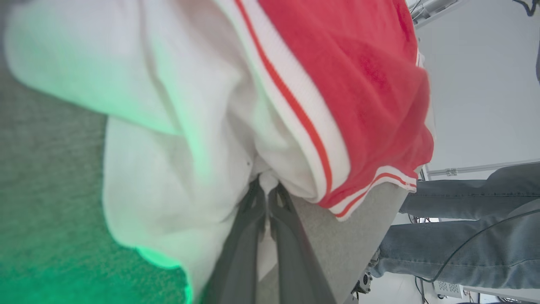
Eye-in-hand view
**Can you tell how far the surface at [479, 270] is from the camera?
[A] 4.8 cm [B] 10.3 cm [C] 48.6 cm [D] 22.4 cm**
C

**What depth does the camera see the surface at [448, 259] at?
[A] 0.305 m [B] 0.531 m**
B

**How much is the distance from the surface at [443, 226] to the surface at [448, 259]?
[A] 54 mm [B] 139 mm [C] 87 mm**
C

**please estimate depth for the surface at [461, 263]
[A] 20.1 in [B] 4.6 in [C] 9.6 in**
A

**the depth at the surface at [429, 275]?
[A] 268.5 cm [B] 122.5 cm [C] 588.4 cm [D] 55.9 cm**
D

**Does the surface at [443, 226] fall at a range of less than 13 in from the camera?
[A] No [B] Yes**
A

